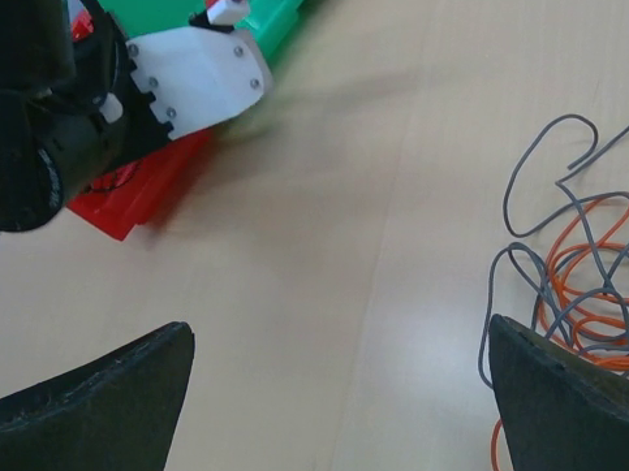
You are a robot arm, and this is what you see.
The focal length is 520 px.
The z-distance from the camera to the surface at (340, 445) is 27.7 centimetres.
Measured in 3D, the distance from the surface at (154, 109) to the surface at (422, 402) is 23.1 centimetres.
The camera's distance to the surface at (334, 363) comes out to 29.7 centimetres.
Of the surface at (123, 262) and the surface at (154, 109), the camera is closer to the surface at (154, 109).
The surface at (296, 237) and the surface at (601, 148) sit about 19.0 centimetres from each other.
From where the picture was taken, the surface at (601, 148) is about 24.8 centimetres away.
